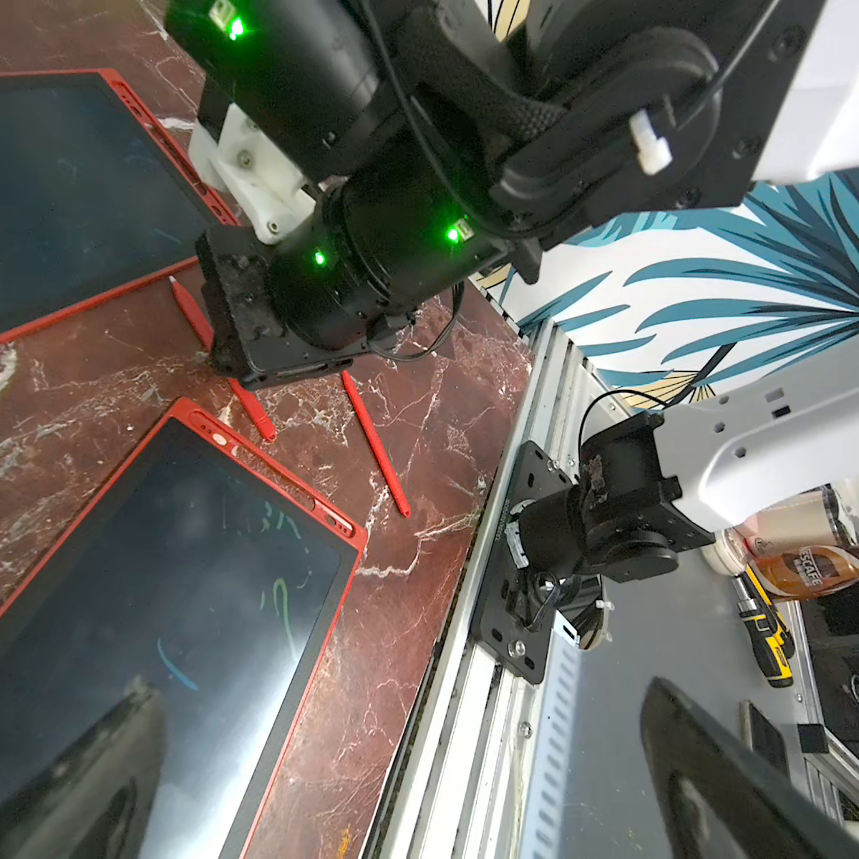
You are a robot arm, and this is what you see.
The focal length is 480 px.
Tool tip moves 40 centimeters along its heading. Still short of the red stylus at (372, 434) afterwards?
No
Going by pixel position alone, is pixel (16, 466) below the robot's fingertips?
No
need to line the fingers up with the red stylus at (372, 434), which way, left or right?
Left
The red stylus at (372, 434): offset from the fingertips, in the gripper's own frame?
Left 2.2 centimeters, down 8.1 centimeters and forward 26.0 centimeters
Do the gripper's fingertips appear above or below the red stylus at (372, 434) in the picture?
Below
